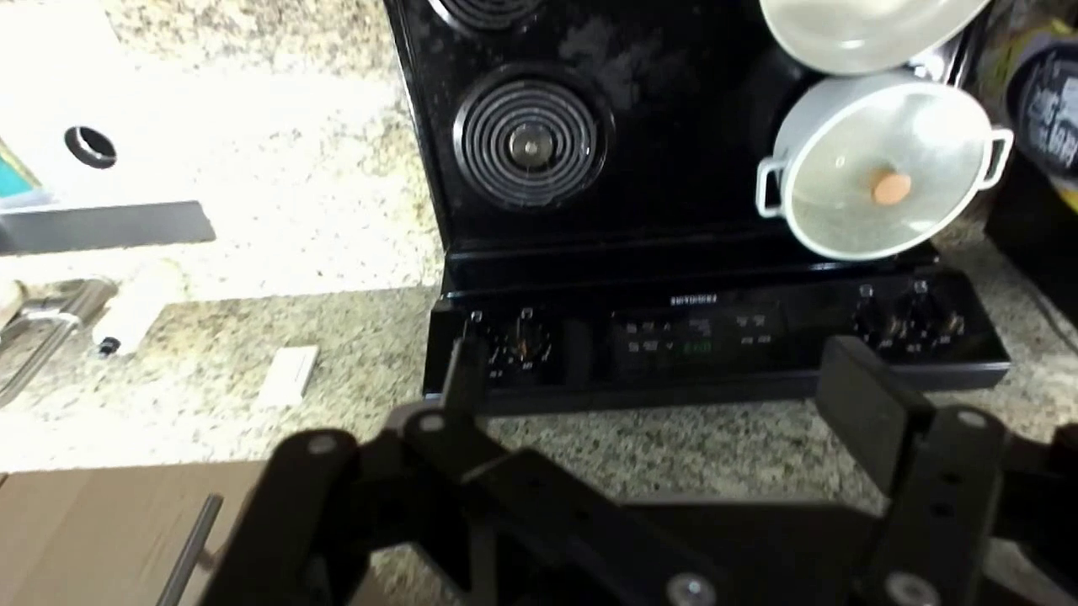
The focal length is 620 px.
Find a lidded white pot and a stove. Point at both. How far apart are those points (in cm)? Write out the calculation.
Lidded white pot: at (875, 167), depth ≈ 79.4 cm
Stove: at (658, 193), depth ≈ 93.9 cm
Offset across the image ≈ 25.2 cm
Depth offset = 93.9 − 79.4 = 14.5 cm
Distance = √(offset across the image² + depth offset²) = √(25.2² + 14.5²) = 29.1 cm
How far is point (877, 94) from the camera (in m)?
0.71
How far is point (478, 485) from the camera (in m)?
0.09
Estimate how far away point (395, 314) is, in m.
1.07
